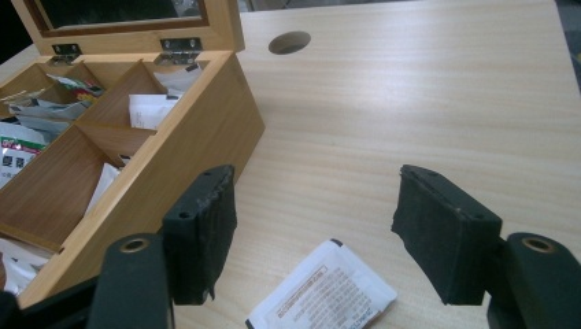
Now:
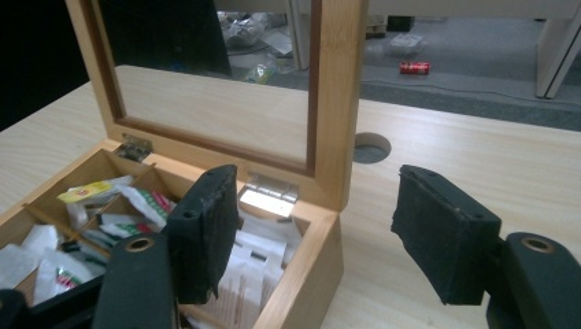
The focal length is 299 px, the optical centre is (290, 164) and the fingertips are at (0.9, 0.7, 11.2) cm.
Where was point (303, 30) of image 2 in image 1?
out of view
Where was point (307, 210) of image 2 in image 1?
[208, 54]
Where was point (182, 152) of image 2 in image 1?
[105, 44]
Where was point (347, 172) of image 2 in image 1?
[232, 9]
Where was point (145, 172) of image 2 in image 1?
[75, 66]
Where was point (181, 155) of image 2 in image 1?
[105, 47]
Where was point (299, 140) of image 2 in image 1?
out of view
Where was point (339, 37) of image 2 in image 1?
out of view
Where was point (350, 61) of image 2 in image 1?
out of view
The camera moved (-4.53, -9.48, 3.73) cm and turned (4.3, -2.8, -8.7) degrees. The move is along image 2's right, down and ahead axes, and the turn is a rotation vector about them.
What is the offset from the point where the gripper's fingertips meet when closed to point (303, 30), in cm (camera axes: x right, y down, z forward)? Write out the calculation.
Match in image 1: out of view, so can't triangulate
Estimated depth ~ 15.3 cm
Right of the camera = (x - centre x) * depth / focal length = (303 - 290) * 15.3 / 299 = 0.7 cm
Down from the camera = (y - centre y) * depth / focal length = (30 - 164) * 15.3 / 299 = -6.9 cm
From the fingertips = (right, down, depth) - fingertips = (0.7, -6.9, 15.3) - (0.9, 0.7, 11.2) = (-0.2, -7.6, 4.1) cm
Between the fingers? no
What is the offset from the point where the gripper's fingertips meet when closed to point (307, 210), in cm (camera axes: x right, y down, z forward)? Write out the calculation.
Match in image 1: (208, 54)
Lens distortion: small
With the camera's turn undone = (208, 54) rotated by (-4.3, 2.8, 8.7) degrees = (241, 70)
Parallax in y = 70 - 210 = -140 px
Pixels from centre = 70 - 164 = -94 px
Depth = (focal length * move down - pixels from centre * move ahead) / parallax = (299 * (-9.48) - (-94) * 3.73) / (-140) = (-2834.52 - (-350.62)) / (-140) = -2483.9 / (-140) = 17.7 cm
Right of the camera = (x - centre x) * depth / focal length = (307 - 290) * 17.7 / 299 = 1.0 cm
Down from the camera = (y - centre y) * depth / focal length = (210 - 164) * 17.7 / 299 = 2.7 cm
From the fingertips = (right, down, depth) - fingertips = (1.0, 2.7, 17.7) - (0.9, 0.7, 11.2) = (0.1, 2.0, 6.5) cm
Between the fingers? no
